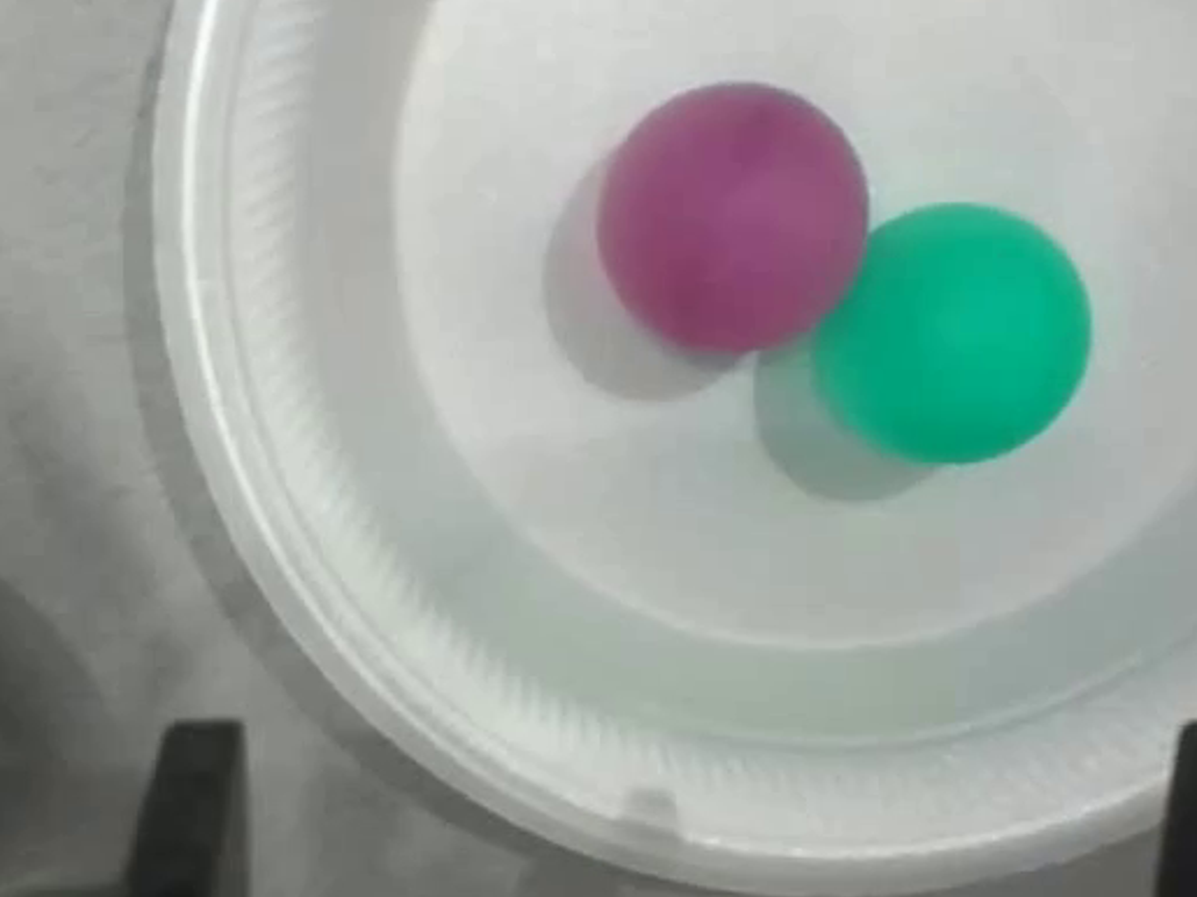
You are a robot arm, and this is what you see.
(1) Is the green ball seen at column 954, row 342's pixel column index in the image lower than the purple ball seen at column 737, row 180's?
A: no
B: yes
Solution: A
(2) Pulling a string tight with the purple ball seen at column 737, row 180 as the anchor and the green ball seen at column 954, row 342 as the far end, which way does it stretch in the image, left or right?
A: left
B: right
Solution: B
